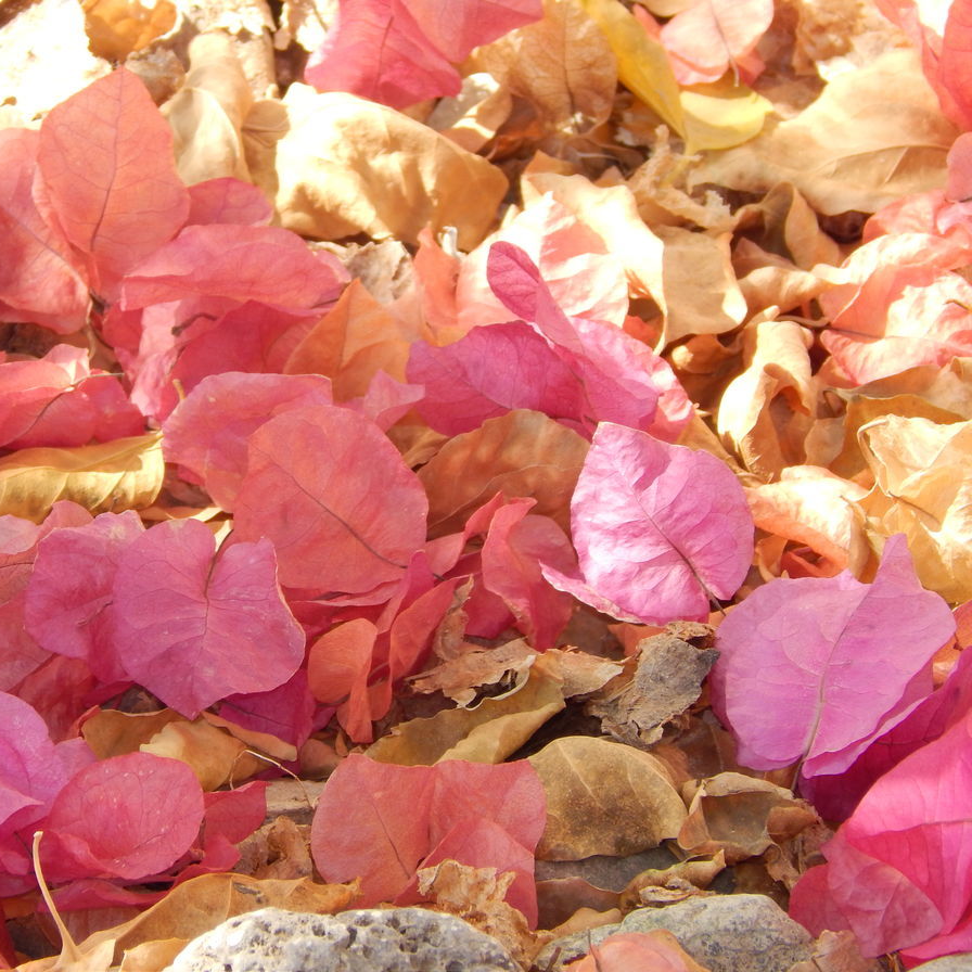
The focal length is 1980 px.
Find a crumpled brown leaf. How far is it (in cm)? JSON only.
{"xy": [848, 142], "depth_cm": 36.2}
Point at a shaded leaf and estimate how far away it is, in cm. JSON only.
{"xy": [55, 484], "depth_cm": 31.0}
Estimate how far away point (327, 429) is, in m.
0.28
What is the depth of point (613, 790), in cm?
26.9
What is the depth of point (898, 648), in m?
0.26
